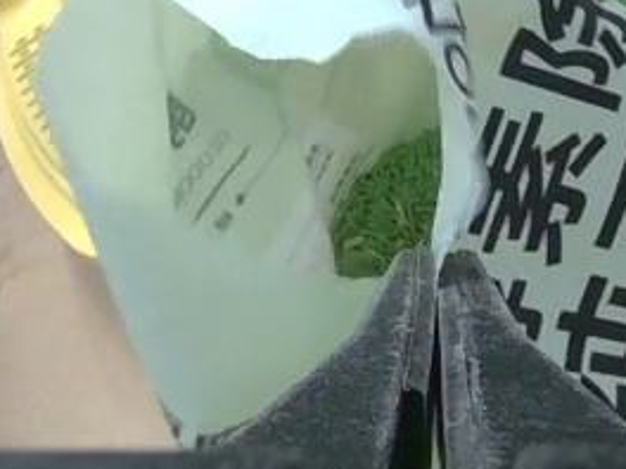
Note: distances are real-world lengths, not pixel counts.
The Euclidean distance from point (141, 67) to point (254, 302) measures 5 cm.
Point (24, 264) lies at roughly 57 cm from the camera.
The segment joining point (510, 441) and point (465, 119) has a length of 8 cm.
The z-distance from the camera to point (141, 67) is 20 cm.
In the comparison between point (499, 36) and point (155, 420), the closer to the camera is point (499, 36).
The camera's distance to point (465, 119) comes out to 15 cm.
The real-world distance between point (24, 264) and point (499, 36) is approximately 45 cm.
